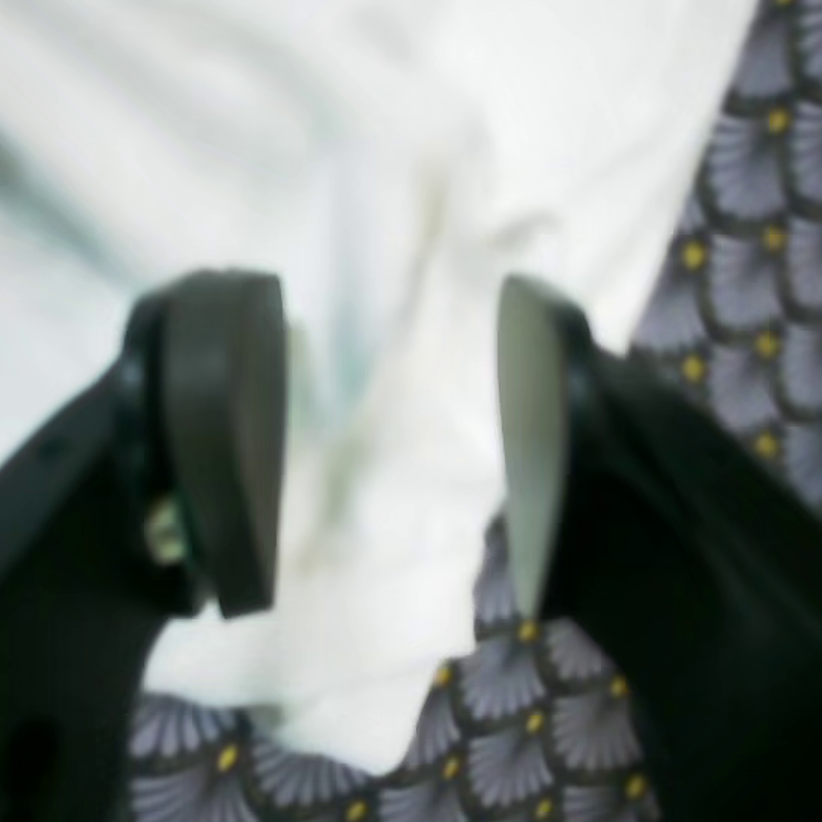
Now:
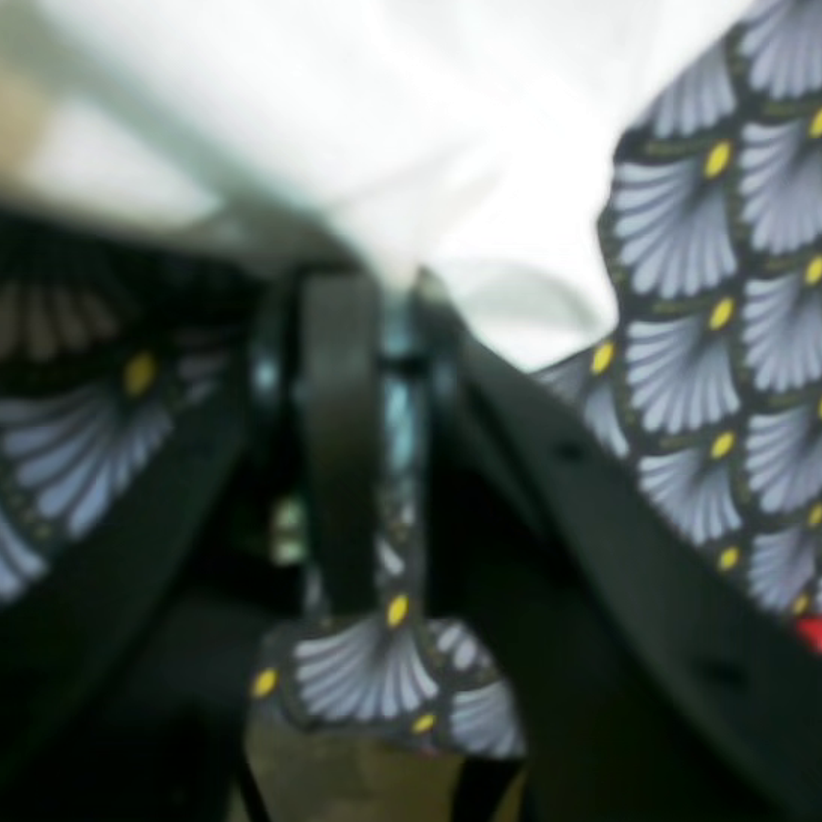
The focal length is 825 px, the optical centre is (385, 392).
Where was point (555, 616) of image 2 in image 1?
on the gripper
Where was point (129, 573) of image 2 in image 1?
on the gripper
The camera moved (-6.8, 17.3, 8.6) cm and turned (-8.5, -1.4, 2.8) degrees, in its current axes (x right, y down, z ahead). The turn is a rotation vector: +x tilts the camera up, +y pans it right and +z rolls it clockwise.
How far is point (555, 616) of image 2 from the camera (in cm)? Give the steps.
In image 1: it moves with the camera, so can't triangulate
Depth: about 7.2 cm
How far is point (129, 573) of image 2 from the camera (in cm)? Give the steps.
In image 1: it moves with the camera, so can't triangulate
Depth: about 6.9 cm
